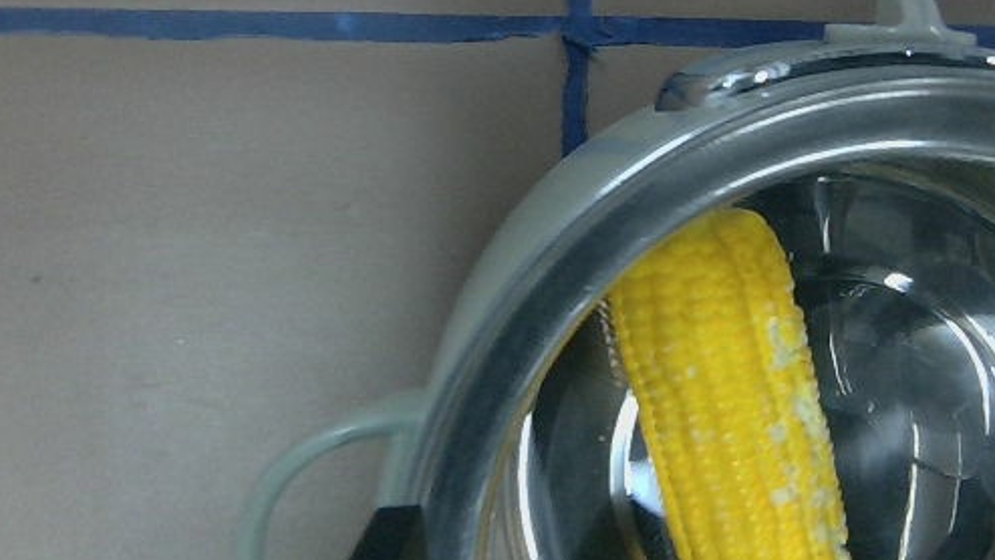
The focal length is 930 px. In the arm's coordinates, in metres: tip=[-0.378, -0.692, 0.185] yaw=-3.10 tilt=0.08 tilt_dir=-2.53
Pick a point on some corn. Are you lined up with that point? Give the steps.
Corn: at (712, 341)
Where the gripper would land: (652, 380)
Offset right in the picture ~ 0.016 m
Offset up in the picture ~ 0.010 m
Picture right, in the arm's axes = (cos(yaw), sin(yaw)) = (cos(-3.10), sin(-3.10)) = (-0.999, -0.042)
Picture up, in the arm's axes = (-sin(yaw), cos(yaw)) = (0.042, -0.999)
Move = offset right * picture right + offset up * picture up = 0.016 * (-0.999, -0.042) + 0.010 * (0.042, -0.999) = (-0.016, -0.011) m
Goal = tip + move = (-0.378, -0.692) + (-0.016, -0.011) = (-0.394, -0.703) m
Distance to move = sqrt((-0.016)**2 + (-0.011)**2) = 0.019 m
Lined up (within 0.02 m)? 0.019 < 0.02, so yes
